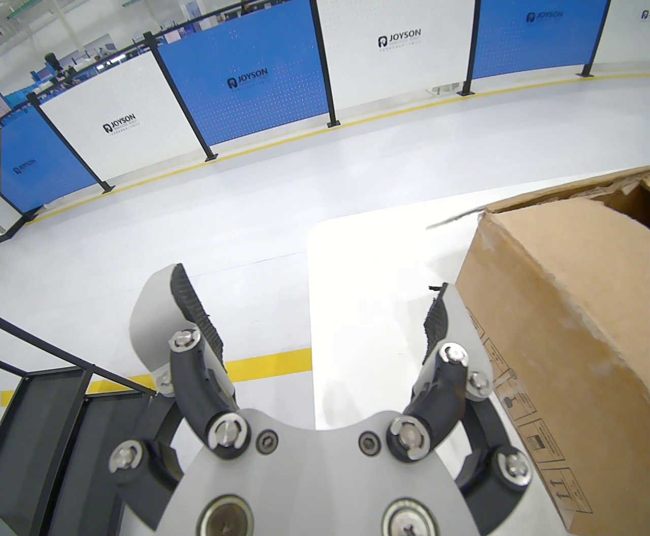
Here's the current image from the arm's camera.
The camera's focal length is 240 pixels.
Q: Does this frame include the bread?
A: No
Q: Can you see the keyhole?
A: No
Q: Estimate the real-world distance between the bare tabletop near x=365, y=264 and point x=135, y=169.
A: 339 centimetres
Q: camera to point x=72, y=119 distance pls
A: 224 centimetres
